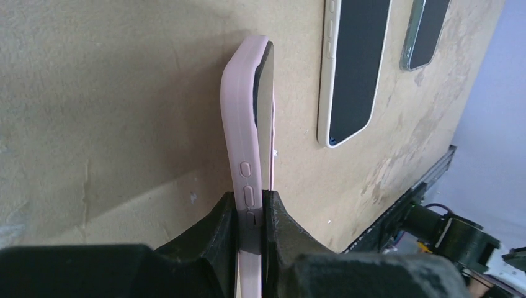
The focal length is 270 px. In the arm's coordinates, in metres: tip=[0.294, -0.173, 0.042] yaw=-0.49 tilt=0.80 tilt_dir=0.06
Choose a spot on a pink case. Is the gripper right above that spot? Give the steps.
Pink case: pixel (244, 145)
Spot straight below the gripper: (217, 171)
Offset right in the image ≈ -0.025 m (measured in the arm's xy plane; from this camera angle, the point appears right of the landing spot)
Offset up in the image ≈ 0.048 m
Image right, in the arm's axes = (cos(yaw), sin(yaw)) = (cos(-0.49), sin(-0.49)) = (0.882, -0.471)
Image up, in the arm's axes = (-sin(yaw), cos(yaw)) = (0.471, 0.882)
Move = offset right × image right + offset up × image up = -0.025 × (0.882, -0.471) + 0.048 × (0.471, 0.882) = (0.001, 0.054) m
Goal = tip + move = (0.294, -0.173) + (0.001, 0.054) = (0.295, -0.119) m
Distance to move = √(0.001² + 0.054²) = 0.054 m
Lined up (within 0.02 m)? 0.054 ≥ 0.02, so no
